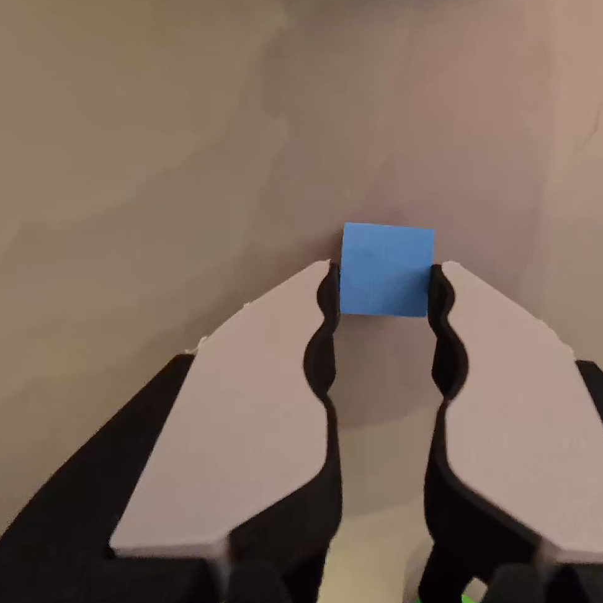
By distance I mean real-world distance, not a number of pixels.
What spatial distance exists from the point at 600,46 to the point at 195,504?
0.20 m

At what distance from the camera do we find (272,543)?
68mm

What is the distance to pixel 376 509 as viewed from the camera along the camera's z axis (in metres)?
0.19

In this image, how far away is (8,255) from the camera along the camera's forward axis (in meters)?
0.20

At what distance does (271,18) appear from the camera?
17.9 centimetres

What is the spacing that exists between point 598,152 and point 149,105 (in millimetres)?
163

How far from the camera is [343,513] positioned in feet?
0.64

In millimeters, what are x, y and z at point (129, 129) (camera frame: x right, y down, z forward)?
(-57, -60, 188)

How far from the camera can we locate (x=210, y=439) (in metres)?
0.08

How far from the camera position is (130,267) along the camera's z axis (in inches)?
7.63

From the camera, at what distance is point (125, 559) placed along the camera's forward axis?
65mm

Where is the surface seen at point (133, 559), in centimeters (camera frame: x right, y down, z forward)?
(-2.0, 3.2, 6.5)

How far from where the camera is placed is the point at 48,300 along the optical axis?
19.8 cm

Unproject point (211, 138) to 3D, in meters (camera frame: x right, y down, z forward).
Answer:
(-0.029, -0.058, 0.186)
